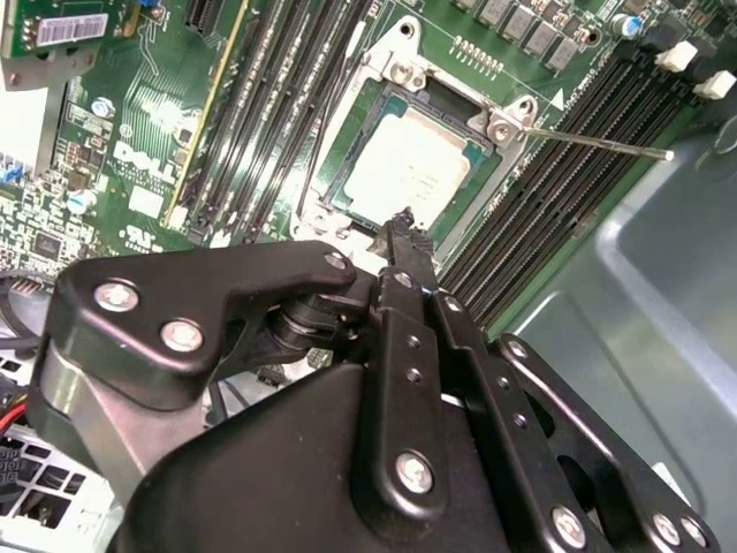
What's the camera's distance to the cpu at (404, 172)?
18.8 cm.
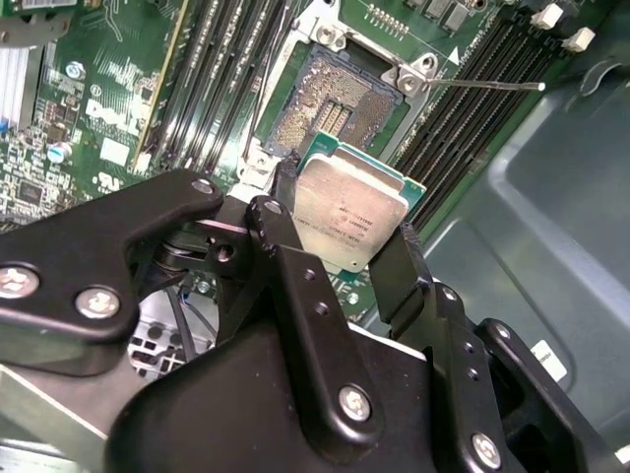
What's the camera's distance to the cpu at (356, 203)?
14.3 cm.
